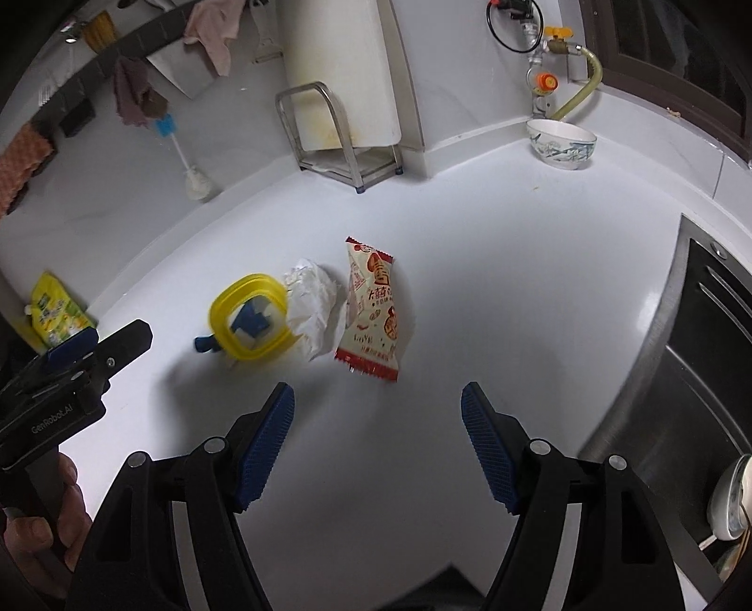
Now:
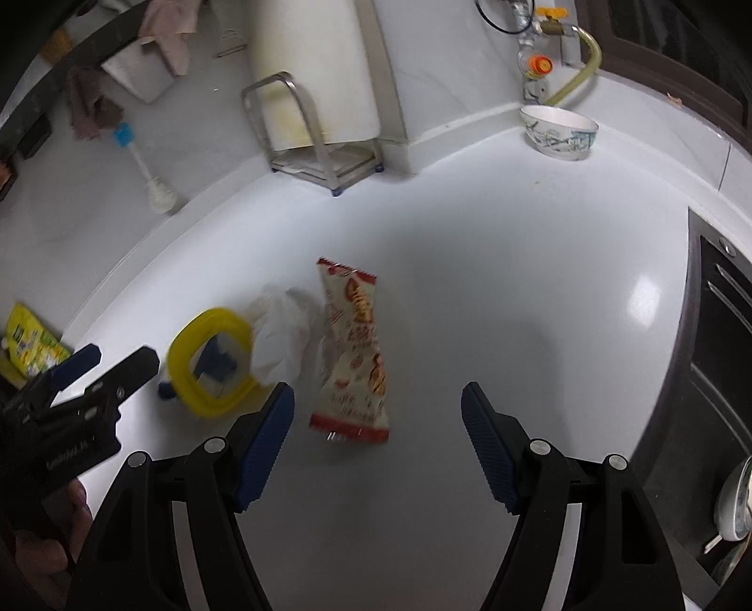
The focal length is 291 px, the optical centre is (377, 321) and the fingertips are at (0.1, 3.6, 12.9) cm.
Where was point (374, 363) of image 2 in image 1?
[389, 313]
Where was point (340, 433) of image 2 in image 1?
[358, 367]
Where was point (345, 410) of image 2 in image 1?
[363, 347]
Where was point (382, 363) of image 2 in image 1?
[395, 315]
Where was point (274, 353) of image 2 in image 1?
[306, 310]
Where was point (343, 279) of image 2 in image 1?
[366, 254]
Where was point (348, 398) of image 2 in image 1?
[367, 338]
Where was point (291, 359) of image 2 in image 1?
[319, 315]
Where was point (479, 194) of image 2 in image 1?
[484, 197]
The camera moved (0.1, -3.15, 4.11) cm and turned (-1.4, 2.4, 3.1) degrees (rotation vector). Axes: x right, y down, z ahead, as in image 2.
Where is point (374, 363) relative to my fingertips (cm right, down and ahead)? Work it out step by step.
In image 1: (389, 313)
Lens distortion: small
With the camera's turn undone = (389, 313) rotated by (1.4, -2.4, -3.1) degrees = (376, 306)
Disparity in y = 306 - 363 = -57 px
Pixels from centre = 306 - 321 = -15 px
Depth = (focal length × move down - pixels from centre × move ahead) / disparity = (291 × (-3.15) - (-15) × 4.11) / (-57) = (-916.65 - (-61.65)) / (-57) = -855 / (-57) = 15.0 cm
Right of the camera = (x - centre x) × depth / focal length = (374 - 377) × 15.0 / 291 = -0.2 cm
Down from the camera = (y - centre y) × depth / focal length = (363 - 321) × 15.0 / 291 = 2.2 cm
From the fingertips = (right, down, depth) - fingertips = (-0.2, 2.2, 15.0) - (0.1, 3.6, 12.9) = (-0.3, -1.4, 2.1) cm
If I closed now, would that point be between the fingertips? no
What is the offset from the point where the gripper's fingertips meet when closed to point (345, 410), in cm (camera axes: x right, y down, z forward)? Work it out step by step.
In image 1: (363, 347)
Lens distortion: small
With the camera's turn undone = (363, 347) rotated by (1.4, -2.4, -3.1) degrees = (352, 341)
Disparity in y = 341 - 410 = -69 px
Pixels from centre = 341 - 321 = 20 px
Depth = (focal length × move down - pixels from centre × move ahead) / disparity = (291 × (-3.15) - 20 × 4.11) / (-69) = (-916.65 - 82.2) / (-69) = -998.85 / (-69) = 14.5 cm
Right of the camera ≈ -1.7 cm
Down from the camera ≈ 4.6 cm
From the fingertips = (right, down, depth) - fingertips = (-1.7, 4.6, 14.5) - (0.1, 3.6, 12.9) = (-1.8, 1.0, 1.6) cm
If I closed now, would that point be between the fingertips? maybe
